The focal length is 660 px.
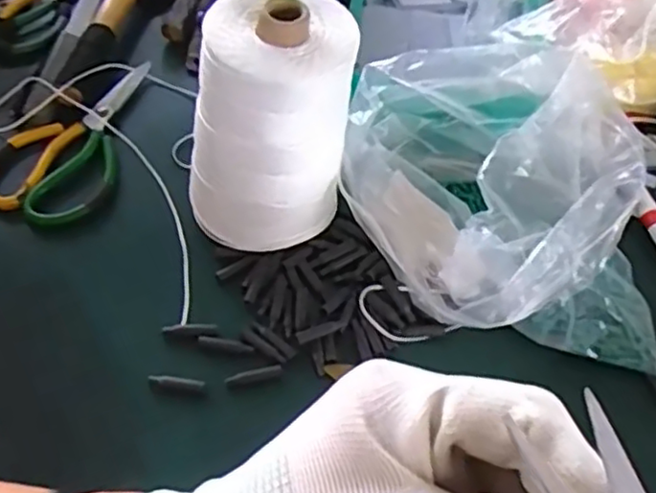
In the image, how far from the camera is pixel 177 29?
2.031 feet

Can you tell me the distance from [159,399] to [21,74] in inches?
13.72

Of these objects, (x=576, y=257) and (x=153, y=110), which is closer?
(x=576, y=257)

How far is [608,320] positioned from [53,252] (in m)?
0.406

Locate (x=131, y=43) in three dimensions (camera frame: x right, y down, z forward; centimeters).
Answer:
(-19.4, -19.7, 63.5)

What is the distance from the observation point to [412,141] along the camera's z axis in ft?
1.728

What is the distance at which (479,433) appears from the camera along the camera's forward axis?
18.7 cm

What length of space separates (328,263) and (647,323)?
0.739 ft

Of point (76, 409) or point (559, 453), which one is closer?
point (559, 453)

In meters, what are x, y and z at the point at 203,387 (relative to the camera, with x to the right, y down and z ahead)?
(-0.083, 0.094, 0.427)

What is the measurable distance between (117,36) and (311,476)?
53.3 centimetres

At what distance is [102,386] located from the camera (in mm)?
425

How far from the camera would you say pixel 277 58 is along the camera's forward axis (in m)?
0.394

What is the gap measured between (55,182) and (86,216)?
0.040 meters

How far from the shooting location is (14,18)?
0.626 metres

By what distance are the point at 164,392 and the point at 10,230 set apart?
190mm

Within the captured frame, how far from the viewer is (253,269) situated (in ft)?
1.603

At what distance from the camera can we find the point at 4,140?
534 mm

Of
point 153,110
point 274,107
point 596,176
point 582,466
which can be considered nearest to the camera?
point 582,466

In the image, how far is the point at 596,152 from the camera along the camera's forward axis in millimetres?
455

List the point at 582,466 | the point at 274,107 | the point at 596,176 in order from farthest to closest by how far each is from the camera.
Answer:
1. the point at 596,176
2. the point at 274,107
3. the point at 582,466

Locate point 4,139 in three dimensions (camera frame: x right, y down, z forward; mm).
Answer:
(-274, -90, 535)

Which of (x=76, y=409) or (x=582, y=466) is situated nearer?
(x=582, y=466)
